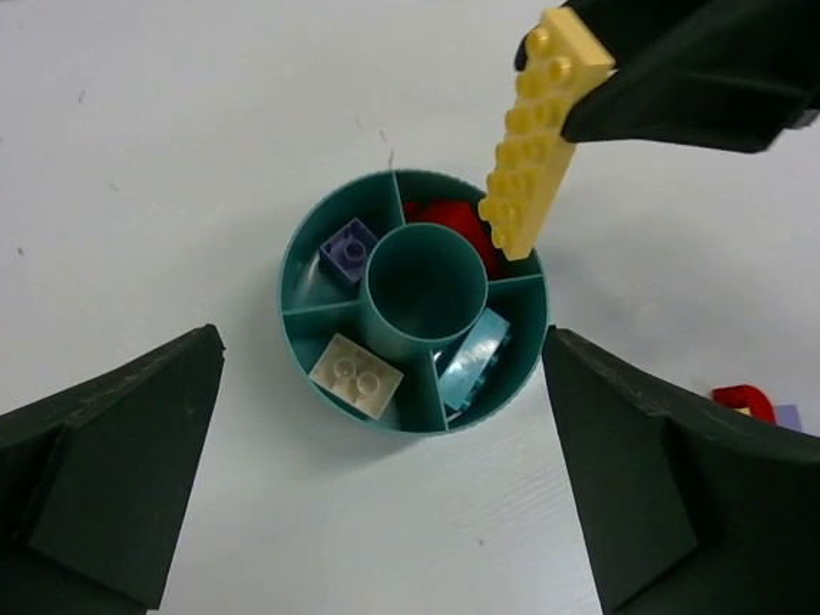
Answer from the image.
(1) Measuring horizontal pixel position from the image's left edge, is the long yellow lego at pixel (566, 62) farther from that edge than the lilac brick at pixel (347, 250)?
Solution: yes
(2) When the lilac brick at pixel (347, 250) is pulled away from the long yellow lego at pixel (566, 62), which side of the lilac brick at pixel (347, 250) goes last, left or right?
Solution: right
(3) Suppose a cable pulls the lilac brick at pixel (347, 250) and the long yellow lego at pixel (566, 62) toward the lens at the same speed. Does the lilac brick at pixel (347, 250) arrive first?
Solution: no
